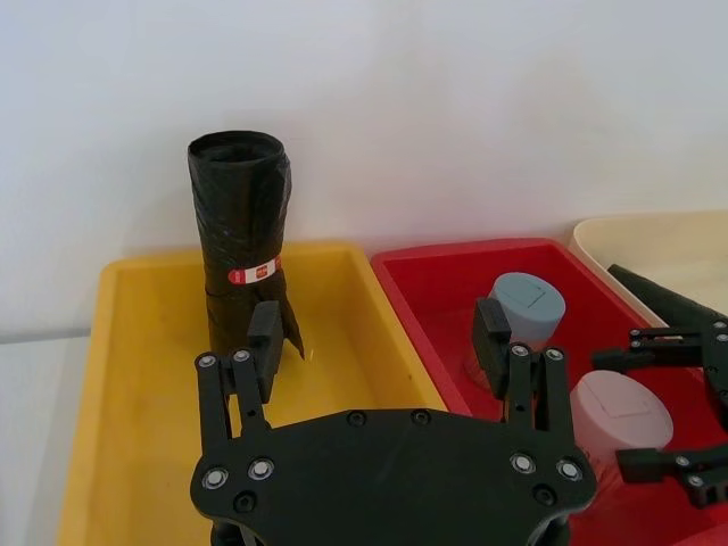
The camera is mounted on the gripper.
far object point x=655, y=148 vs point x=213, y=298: point x=655, y=148
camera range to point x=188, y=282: 34 cm
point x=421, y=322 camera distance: 41 cm
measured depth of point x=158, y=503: 25 cm
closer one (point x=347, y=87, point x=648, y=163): point x=347, y=87
